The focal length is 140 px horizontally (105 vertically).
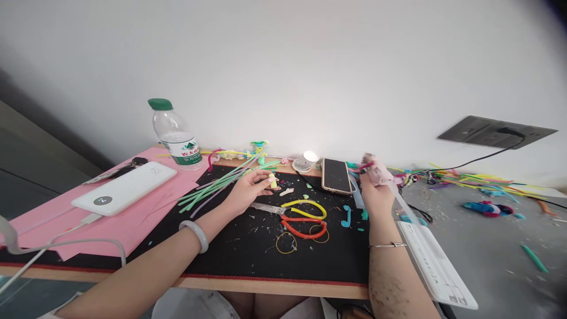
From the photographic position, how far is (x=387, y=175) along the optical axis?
0.872 ft

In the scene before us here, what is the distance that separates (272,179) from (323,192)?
0.17 m

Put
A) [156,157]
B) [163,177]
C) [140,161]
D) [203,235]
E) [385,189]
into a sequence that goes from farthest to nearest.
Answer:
[156,157], [140,161], [163,177], [385,189], [203,235]

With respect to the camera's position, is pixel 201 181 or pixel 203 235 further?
pixel 201 181

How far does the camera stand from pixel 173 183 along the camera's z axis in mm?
344

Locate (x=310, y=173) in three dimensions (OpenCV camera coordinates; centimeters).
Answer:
(8.9, 5.7, 45.5)

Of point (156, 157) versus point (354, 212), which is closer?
point (354, 212)

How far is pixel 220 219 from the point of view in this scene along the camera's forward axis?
23.8 centimetres

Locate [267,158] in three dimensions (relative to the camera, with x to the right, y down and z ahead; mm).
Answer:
(-55, -7, 489)

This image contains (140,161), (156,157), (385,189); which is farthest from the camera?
(156,157)

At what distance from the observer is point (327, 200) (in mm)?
372

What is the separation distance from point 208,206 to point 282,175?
21.4 cm

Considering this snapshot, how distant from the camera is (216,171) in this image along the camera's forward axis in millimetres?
393

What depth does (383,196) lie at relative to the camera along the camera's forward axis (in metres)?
0.28

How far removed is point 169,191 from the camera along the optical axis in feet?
1.06

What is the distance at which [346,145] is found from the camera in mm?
587

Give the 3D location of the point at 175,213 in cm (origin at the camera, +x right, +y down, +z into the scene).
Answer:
(-21.9, 14.5, 28.4)

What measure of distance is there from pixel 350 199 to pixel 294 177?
176 mm

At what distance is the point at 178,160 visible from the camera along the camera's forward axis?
13.46 inches

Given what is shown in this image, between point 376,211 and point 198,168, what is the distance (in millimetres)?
448

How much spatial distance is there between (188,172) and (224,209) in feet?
0.69

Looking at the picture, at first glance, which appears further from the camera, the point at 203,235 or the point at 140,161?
the point at 140,161

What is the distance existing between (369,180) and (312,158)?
6.21 inches
